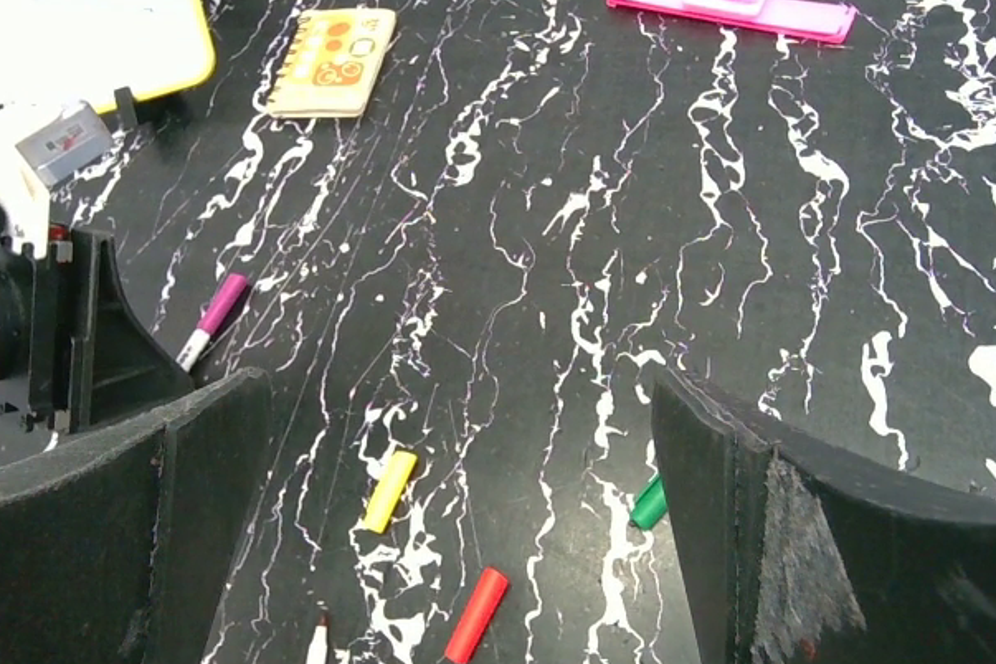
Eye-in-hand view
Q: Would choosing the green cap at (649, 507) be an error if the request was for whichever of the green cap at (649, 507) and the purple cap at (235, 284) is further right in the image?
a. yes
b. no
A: b
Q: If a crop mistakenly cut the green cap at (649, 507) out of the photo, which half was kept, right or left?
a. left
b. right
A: a
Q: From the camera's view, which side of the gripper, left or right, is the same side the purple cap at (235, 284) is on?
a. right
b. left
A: b
